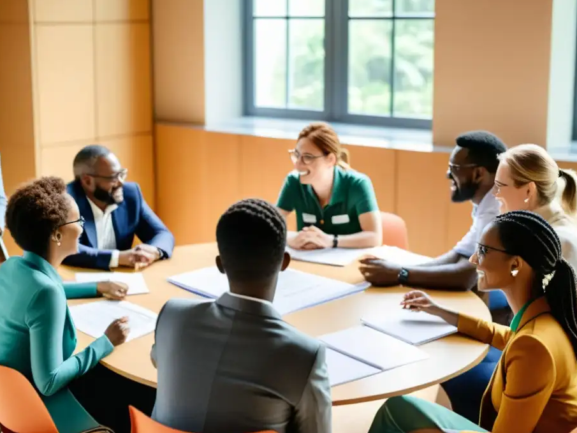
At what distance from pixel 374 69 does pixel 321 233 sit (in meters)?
2.40

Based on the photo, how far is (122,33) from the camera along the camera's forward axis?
6248mm

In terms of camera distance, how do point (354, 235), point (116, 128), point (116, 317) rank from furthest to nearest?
point (116, 128), point (354, 235), point (116, 317)

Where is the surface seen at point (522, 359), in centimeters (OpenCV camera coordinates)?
(59, 36, 213)

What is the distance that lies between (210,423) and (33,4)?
440 centimetres

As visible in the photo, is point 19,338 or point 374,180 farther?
point 374,180

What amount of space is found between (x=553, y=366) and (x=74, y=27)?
4.68 m

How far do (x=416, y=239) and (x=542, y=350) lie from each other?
307 centimetres

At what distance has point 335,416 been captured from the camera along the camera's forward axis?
3.89 m

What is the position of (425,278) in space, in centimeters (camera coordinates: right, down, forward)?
(53, 24, 325)

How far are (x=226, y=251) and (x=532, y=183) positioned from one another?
5.09ft

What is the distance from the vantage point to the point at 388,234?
13.7 ft

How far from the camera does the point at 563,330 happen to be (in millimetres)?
2268

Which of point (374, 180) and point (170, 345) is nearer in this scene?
point (170, 345)

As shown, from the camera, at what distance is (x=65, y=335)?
2.63 meters

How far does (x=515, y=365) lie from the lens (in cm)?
214

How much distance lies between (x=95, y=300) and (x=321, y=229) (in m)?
1.32

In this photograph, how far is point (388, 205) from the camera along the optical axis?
5.27m

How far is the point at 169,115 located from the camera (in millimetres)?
6531

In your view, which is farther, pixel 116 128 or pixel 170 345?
pixel 116 128

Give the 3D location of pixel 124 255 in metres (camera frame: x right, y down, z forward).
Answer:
(-0.69, 0.16, 3.55)

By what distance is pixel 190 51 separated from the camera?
6321 millimetres

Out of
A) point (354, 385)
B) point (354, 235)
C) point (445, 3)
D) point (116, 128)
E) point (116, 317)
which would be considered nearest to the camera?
point (354, 385)
